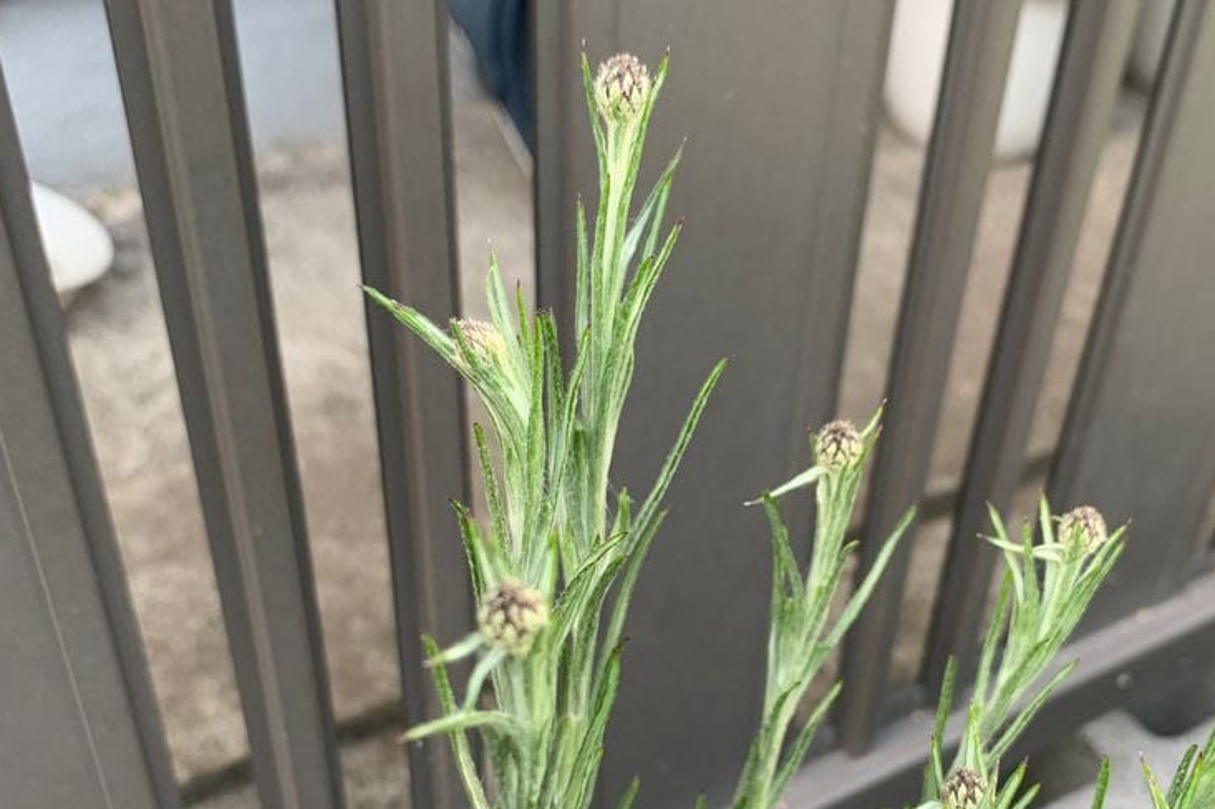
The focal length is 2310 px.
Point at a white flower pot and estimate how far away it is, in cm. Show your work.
Position in the image: (934, 32)
Edges: (894, 12), (1051, 88)
Size in pixels = sqrt((1051 - 894)**2 + (88 - 12)**2) = 174 px
Physical size ~ 11.7 cm
Depth = focal length * physical size / size in pixels = 2310 * 11.7 / 174 = 155.3 cm
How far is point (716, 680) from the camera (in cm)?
94.1
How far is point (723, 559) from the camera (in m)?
0.906
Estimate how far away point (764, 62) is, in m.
0.808
